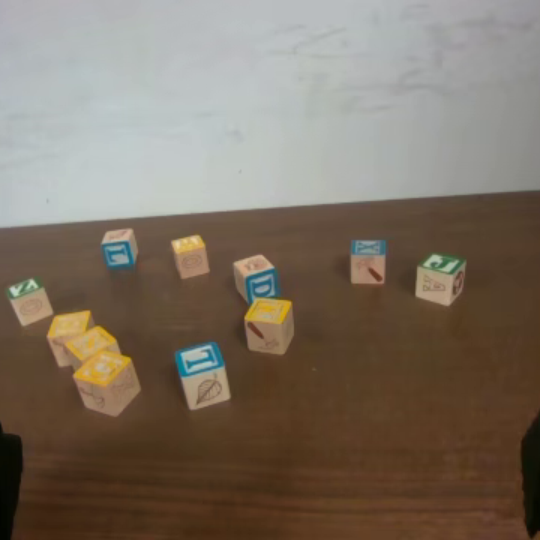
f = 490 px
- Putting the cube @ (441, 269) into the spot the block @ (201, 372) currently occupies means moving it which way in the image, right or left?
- Left.
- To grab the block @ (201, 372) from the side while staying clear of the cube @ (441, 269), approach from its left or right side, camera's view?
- Left.
